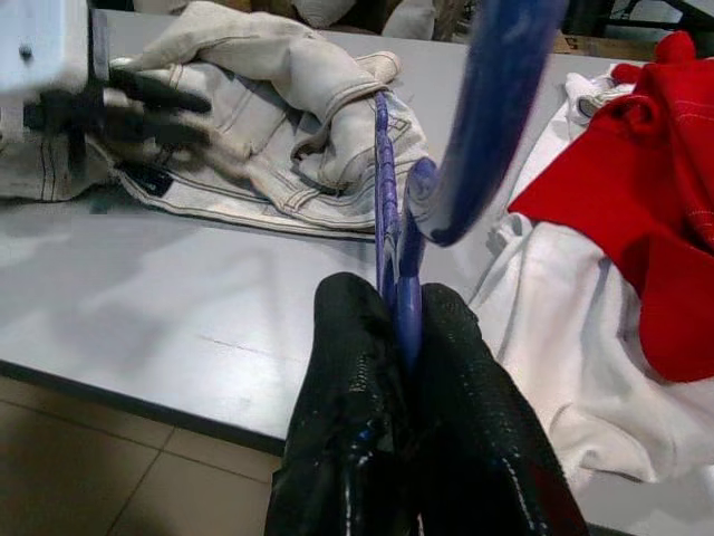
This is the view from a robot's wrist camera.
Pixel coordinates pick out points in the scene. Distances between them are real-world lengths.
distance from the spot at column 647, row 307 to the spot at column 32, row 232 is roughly 362 millimeters
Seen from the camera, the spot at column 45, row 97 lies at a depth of 222 millimeters.
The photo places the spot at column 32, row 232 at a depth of 305 millimeters.
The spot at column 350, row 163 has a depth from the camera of 290 millimeters.
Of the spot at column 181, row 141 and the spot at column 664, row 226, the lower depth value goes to the spot at column 664, row 226.
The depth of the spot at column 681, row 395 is 180 millimeters.
